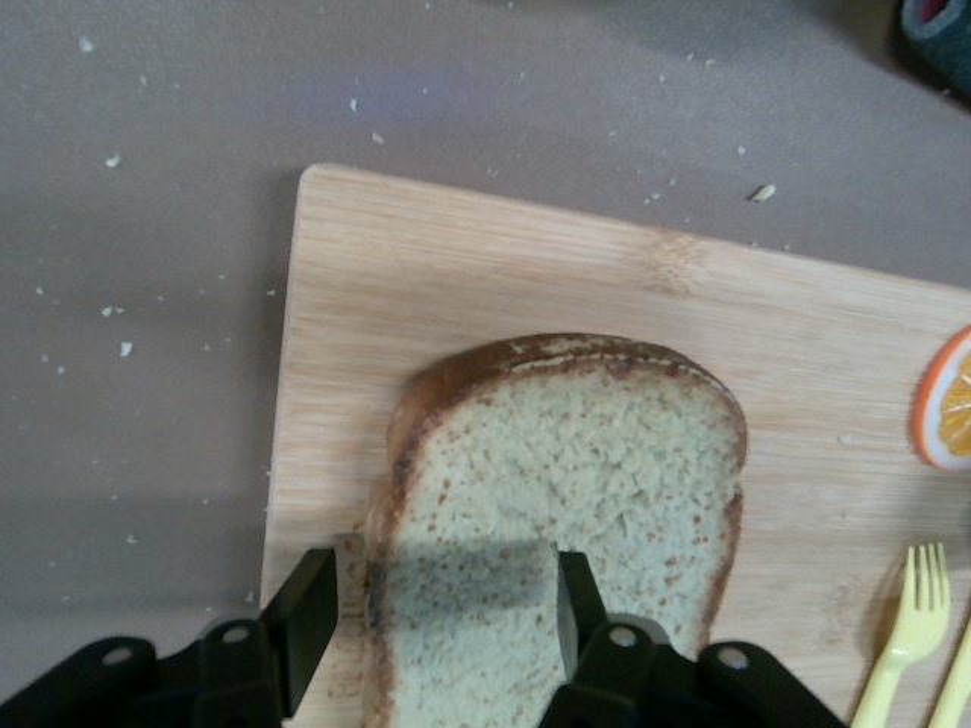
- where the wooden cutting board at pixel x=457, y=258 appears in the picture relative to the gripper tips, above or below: above
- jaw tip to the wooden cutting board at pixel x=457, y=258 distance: 88 millimetres
